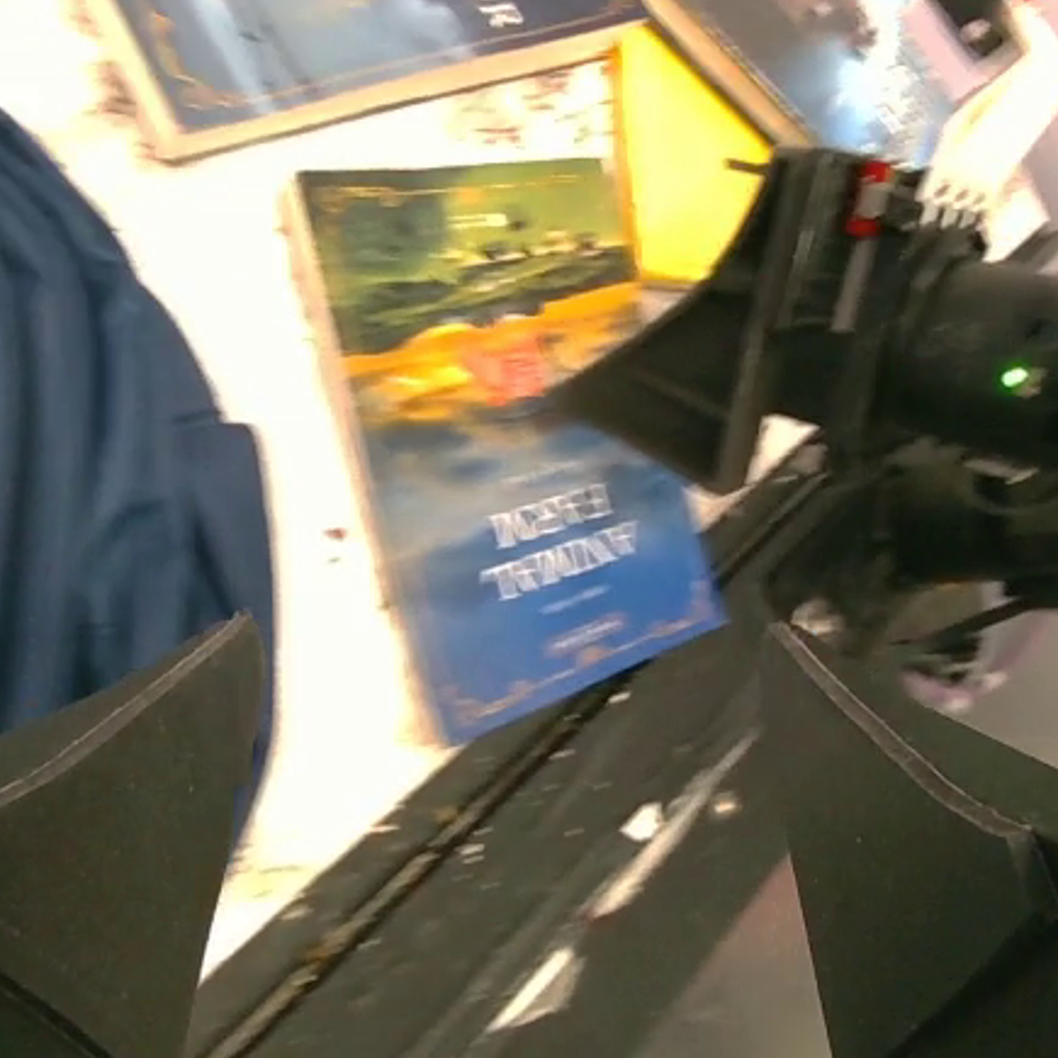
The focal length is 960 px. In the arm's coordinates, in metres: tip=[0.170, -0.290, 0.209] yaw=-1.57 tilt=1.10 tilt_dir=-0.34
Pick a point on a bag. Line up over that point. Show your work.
Bag: at (18, 494)
Spot straight below the gripper: (208, 643)
Gap right in the image ≈ -0.060 m
Gap up in the image ≈ 0.039 m
Image right, in the arm's axes = (cos(yaw), sin(yaw)) = (cos(-1.57), sin(-1.57)) = (0.001, -1.000)
Image up, in the arm's axes = (-sin(yaw), cos(yaw)) = (1.000, 0.001)
Move = gap right × image right + gap up × image up = -0.060 × (0.001, -1.000) + 0.039 × (1.000, 0.001) = (0.039, 0.060) m
Goal = tip + move = (0.170, -0.290) + (0.039, 0.060) = (0.209, -0.230) m
Distance to move = √(0.039² + 0.060²) = 0.072 m
Already lined up (within 0.02 m)? 0.072 ≥ 0.02, so no
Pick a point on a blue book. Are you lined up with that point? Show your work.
Blue book: at (541, 563)
Spot straight below the gripper: (208, 643)
Gap right in the image ≈ 0.123 m
Gap up in the image ≈ 0.031 m
Image right, in the arm's axes = (cos(yaw), sin(yaw)) = (cos(-1.57), sin(-1.57)) = (0.001, -1.000)
Image up, in the arm's axes = (-sin(yaw), cos(yaw)) = (1.000, 0.001)
Move = gap right × image right + gap up × image up = 0.123 × (0.001, -1.000) + 0.031 × (1.000, 0.001) = (0.031, -0.123) m
Goal = tip + move = (0.170, -0.290) + (0.031, -0.123) = (0.201, -0.413) m
Distance to move = √(0.031² + (-0.123)²) = 0.127 m
Lined up (within 0.02 m)? 0.127 ≥ 0.02, so no
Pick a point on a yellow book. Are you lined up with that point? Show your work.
Yellow book: at (682, 134)
Spot straight below the gripper: (208, 643)
Gap right in the image ≈ 0.193 m
Gap up in the image ≈ 0.226 m
Image right, in the arm's axes = (cos(yaw), sin(yaw)) = (cos(-1.57), sin(-1.57)) = (0.001, -1.000)
Image up, in the arm's axes = (-sin(yaw), cos(yaw)) = (1.000, 0.001)
Move = gap right × image right + gap up × image up = 0.193 × (0.001, -1.000) + 0.226 × (1.000, 0.001) = (0.226, -0.193) m
Goal = tip + move = (0.170, -0.290) + (0.226, -0.193) = (0.396, -0.483) m
Distance to move = √(0.226² + (-0.193)²) = 0.297 m
Lined up (within 0.02 m)? 0.297 ≥ 0.02, so no
